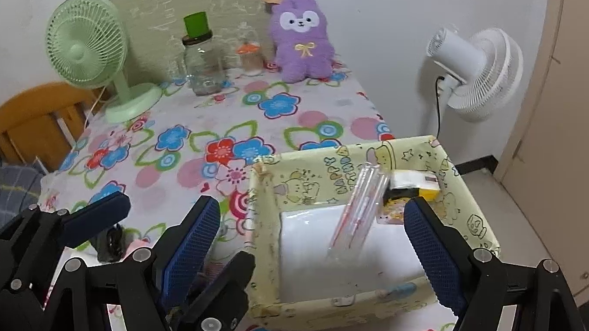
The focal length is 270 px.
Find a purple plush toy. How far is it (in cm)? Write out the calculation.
Position in the image: (304, 53)
Opposite edges: (274, 42), (327, 33)
Span in pixels = sqrt((327 - 274)^2 + (42 - 33)^2) = 54 px
Physical span: about 12.3 cm
Distance from the camera = focal length * physical span / span in pixels = 270 * 12.3 / 54 = 61.5 cm
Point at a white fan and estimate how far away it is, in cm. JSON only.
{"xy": [483, 66], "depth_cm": 59.6}
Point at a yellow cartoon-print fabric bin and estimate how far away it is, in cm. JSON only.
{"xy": [290, 180], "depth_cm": 27.6}
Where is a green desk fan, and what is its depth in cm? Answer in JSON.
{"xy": [92, 65], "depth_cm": 40.2}
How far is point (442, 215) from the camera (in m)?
0.237
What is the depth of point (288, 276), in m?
0.246
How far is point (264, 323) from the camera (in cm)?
13.9
